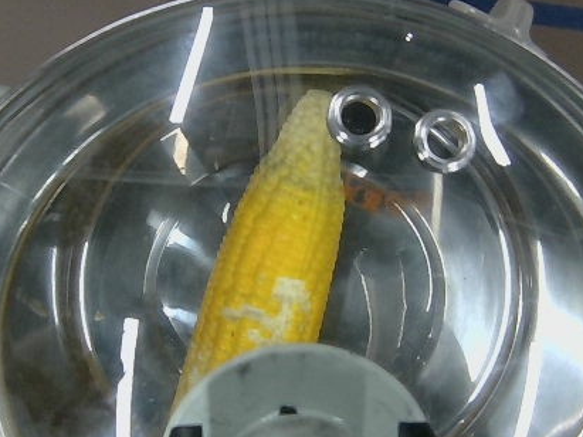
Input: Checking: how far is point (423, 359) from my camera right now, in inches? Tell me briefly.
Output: The depth of point (423, 359) is 11.8 inches.
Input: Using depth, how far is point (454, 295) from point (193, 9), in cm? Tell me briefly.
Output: Point (193, 9) lies at a distance from point (454, 295) of about 16.9 centimetres.
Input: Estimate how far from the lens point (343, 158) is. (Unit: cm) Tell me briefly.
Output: In this image, the depth of point (343, 158) is roughly 25.4 centimetres.
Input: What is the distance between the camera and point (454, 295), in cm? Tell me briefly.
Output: In camera coordinates, point (454, 295) has a depth of 28.9 centimetres.
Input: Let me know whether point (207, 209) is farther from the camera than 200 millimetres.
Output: yes
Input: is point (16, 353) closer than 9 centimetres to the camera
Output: no
